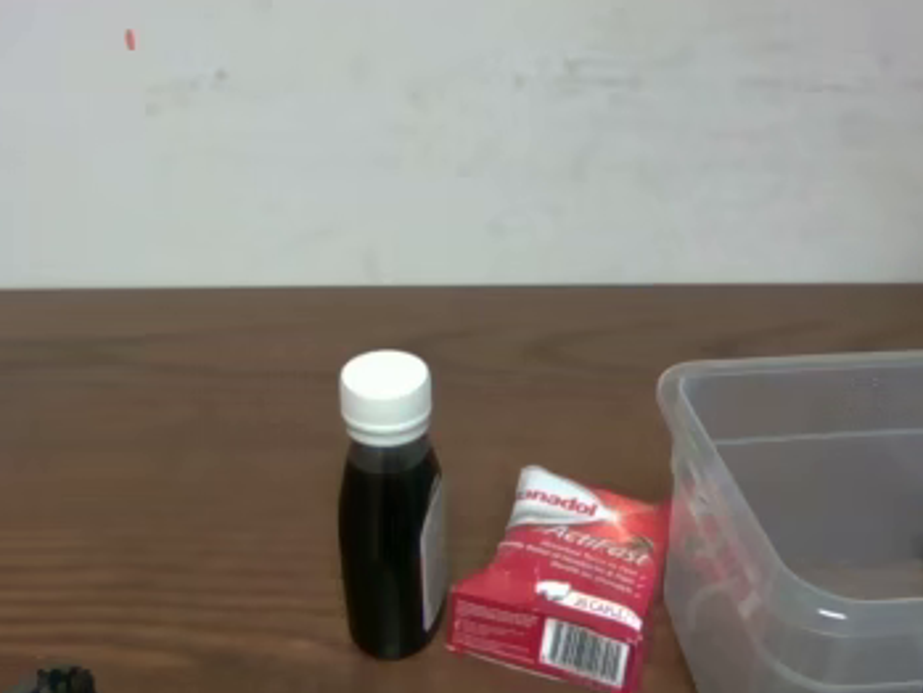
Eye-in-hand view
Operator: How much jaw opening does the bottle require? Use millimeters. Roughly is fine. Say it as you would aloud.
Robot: thirty-four millimetres
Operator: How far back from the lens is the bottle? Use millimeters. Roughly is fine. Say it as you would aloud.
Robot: two hundred eighty-three millimetres
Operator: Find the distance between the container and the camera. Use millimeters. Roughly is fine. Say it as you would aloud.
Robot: three hundred twelve millimetres
